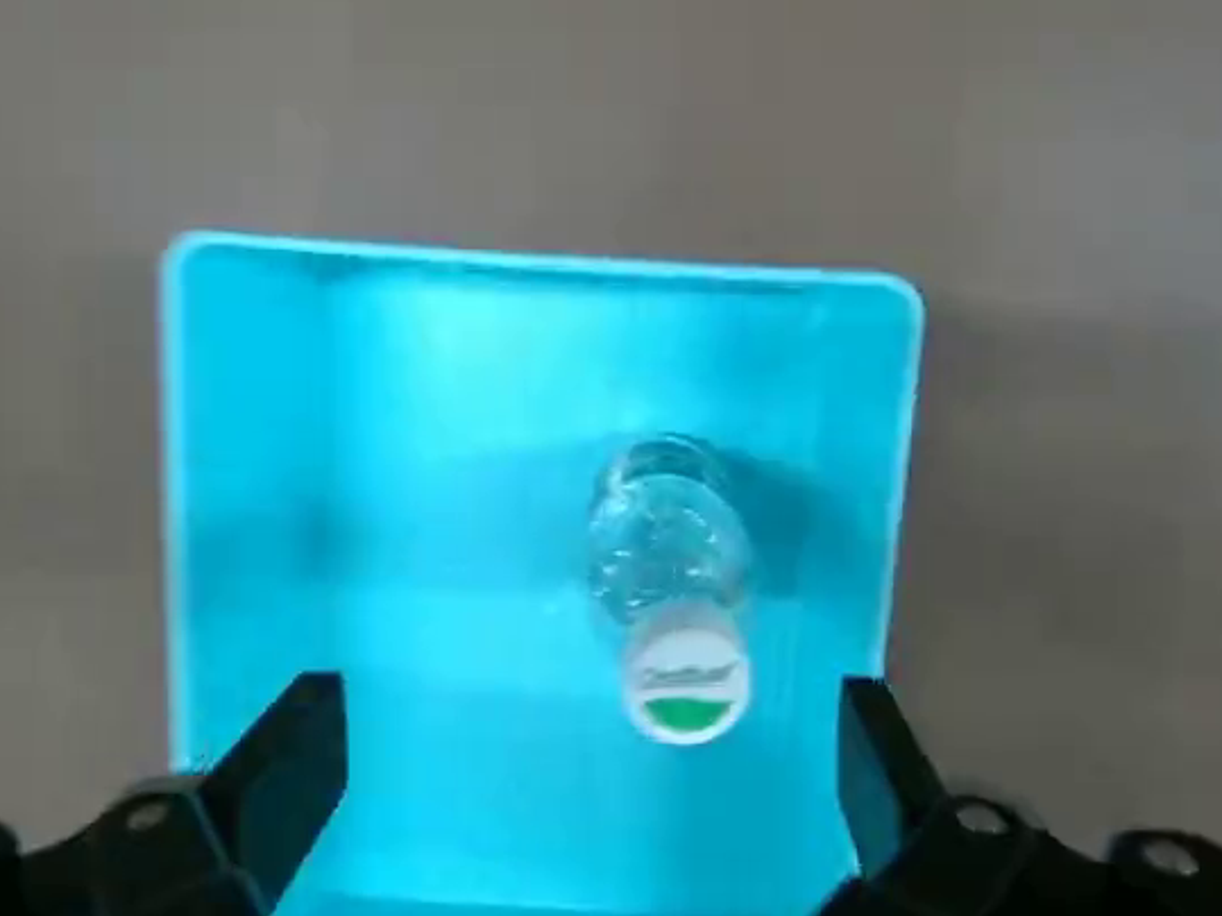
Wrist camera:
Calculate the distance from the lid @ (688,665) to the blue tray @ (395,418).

Approximately 22 centimeters

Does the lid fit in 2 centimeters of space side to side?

Nope

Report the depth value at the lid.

Approximately 21 centimeters

